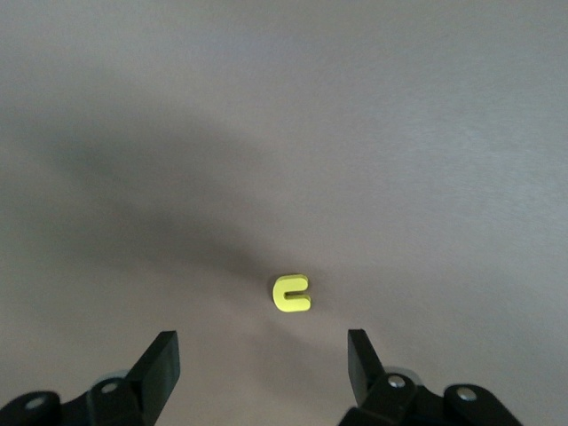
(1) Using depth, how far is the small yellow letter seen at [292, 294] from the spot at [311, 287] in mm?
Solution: 14 mm
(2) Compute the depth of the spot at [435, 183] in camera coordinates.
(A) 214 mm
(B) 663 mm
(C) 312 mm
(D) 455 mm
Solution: (A)
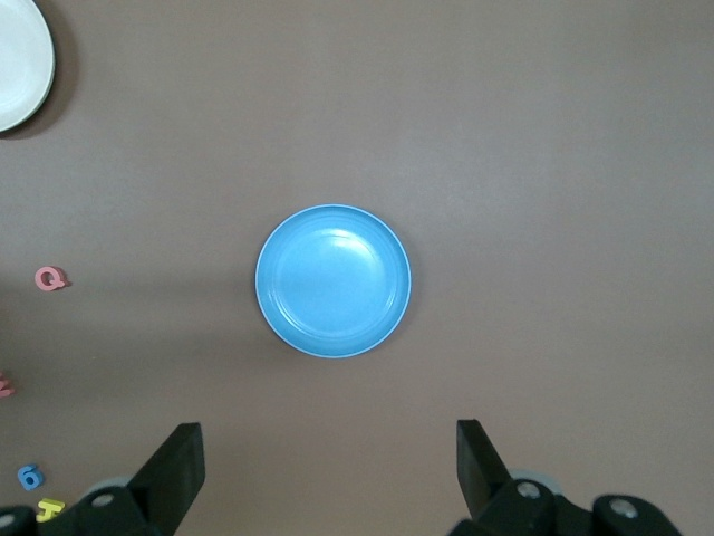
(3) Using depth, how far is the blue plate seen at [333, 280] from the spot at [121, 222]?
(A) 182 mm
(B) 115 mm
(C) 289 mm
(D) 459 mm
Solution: (C)
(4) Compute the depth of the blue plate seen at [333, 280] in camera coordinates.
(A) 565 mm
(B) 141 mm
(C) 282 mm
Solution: (A)
